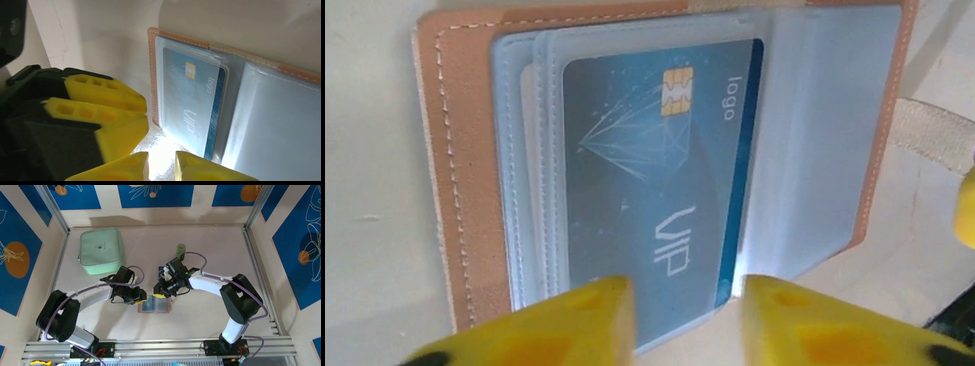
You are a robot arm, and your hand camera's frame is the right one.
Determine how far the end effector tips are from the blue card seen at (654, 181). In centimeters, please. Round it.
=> About 3 centimeters
